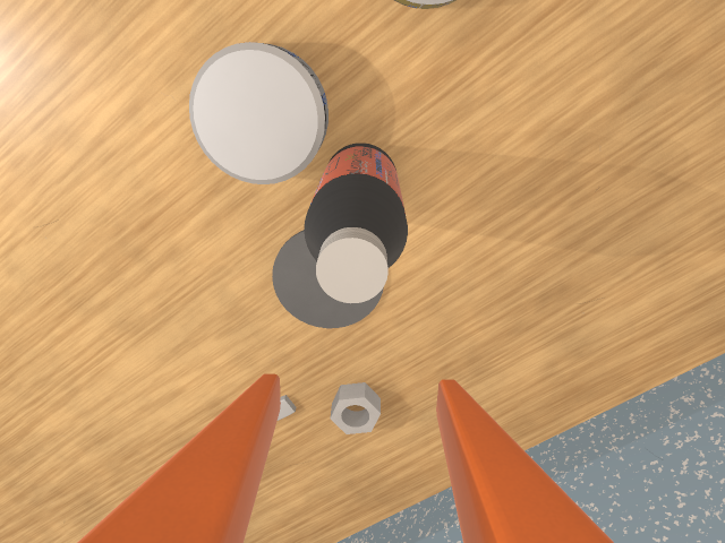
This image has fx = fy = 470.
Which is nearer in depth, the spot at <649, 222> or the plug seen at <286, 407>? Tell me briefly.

The spot at <649, 222>.

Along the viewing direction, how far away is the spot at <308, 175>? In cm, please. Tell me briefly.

About 33.9 centimeters from the camera.

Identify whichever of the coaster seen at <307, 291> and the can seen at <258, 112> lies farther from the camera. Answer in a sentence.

The coaster is deeper.

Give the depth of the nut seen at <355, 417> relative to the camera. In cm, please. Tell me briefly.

42.0 centimeters, roughly.

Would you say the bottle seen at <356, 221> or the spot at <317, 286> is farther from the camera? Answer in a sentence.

The spot at <317, 286> is the farther one.

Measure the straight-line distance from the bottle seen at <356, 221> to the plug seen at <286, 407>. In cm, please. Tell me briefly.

Approximately 26.4 centimeters.

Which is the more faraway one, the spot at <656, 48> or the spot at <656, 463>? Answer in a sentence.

The spot at <656, 463> is farther.

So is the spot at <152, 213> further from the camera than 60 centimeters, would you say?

Nope

